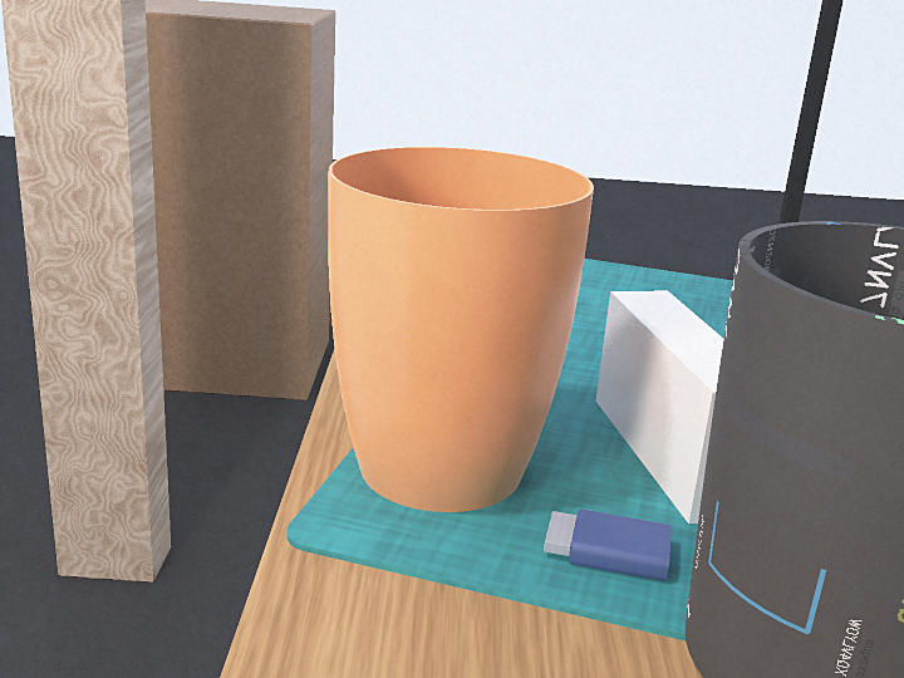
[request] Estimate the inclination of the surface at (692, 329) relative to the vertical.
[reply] 90°
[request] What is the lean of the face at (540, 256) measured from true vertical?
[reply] 1°
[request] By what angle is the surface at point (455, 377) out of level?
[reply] 84°
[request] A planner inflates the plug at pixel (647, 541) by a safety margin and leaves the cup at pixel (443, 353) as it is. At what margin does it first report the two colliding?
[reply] 2.2cm
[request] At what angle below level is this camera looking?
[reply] 22°
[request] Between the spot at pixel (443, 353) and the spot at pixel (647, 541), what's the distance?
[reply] 10.0cm
